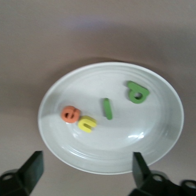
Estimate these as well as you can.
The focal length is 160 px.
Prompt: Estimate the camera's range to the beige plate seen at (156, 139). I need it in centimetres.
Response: 24.8 centimetres

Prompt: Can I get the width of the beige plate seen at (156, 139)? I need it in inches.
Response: 7.6 inches

